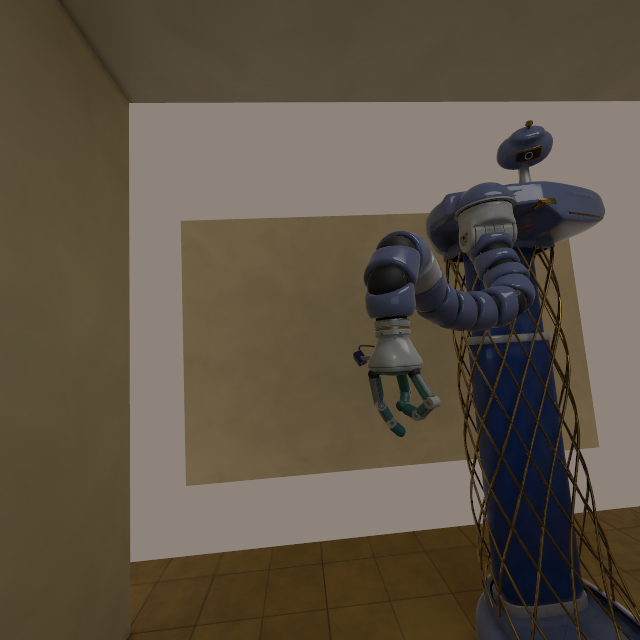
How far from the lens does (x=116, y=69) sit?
1.40m

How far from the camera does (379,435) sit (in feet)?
9.90

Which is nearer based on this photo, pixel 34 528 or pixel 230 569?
pixel 34 528

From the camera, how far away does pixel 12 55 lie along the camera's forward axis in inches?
36.19

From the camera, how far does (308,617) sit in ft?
4.49

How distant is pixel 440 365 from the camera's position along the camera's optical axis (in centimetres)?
313.1

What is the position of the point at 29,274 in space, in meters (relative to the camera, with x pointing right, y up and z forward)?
(-0.898, 0.141, 0.935)

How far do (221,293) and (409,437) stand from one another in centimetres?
238.2

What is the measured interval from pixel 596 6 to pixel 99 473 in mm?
2791

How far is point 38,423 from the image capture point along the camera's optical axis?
0.94 m

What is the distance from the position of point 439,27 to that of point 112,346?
198.5 centimetres

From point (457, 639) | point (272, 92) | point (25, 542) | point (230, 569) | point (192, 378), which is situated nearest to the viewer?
point (25, 542)

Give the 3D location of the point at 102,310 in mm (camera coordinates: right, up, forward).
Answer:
(-918, 40, 1276)

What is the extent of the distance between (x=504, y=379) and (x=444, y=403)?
2.10 metres

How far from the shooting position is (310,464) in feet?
9.66

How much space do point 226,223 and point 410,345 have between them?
3.05 m

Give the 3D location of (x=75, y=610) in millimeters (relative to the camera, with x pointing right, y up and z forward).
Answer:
(-842, -1000, 1041)

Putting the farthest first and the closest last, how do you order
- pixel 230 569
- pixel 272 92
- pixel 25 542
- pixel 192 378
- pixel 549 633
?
pixel 192 378 → pixel 230 569 → pixel 272 92 → pixel 549 633 → pixel 25 542

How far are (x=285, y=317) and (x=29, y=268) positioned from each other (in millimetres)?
2209

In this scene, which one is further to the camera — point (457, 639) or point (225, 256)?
point (225, 256)

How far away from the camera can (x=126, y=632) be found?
51.79 inches

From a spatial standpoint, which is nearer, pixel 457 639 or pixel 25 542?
pixel 25 542

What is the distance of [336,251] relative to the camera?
3.18m
